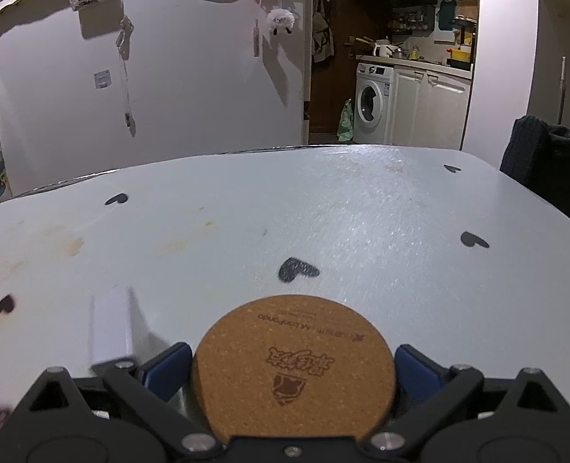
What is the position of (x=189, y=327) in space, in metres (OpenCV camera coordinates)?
(-0.054, 0.053, 0.171)

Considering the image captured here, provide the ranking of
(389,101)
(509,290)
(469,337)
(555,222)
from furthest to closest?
(389,101), (555,222), (509,290), (469,337)

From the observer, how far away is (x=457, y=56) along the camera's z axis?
1554mm

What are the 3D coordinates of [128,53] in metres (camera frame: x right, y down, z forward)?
(-0.503, -0.590, 0.839)

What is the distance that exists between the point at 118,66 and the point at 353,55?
258.3cm

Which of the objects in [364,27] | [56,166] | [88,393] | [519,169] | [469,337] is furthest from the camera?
[364,27]

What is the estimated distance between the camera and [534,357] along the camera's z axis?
5.49 inches

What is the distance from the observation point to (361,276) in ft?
0.688

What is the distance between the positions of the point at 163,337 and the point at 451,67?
6.908 feet

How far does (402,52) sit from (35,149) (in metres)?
2.625

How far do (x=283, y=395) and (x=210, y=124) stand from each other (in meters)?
1.039

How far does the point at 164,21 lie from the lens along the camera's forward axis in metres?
0.814

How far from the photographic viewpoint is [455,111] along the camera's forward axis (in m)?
1.668

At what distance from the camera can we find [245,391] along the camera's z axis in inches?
4.46

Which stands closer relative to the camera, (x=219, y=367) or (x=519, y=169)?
(x=219, y=367)

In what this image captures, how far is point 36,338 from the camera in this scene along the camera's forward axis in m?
0.155

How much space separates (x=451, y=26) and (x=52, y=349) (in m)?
2.969

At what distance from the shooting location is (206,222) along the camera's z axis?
10.69 inches

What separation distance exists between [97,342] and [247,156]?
333 mm

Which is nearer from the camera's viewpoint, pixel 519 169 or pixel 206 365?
pixel 206 365

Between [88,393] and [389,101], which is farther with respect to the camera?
[389,101]

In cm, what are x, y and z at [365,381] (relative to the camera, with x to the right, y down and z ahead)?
(3.2, 5.9, 11.5)

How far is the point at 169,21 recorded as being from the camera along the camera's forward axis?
32.21 inches
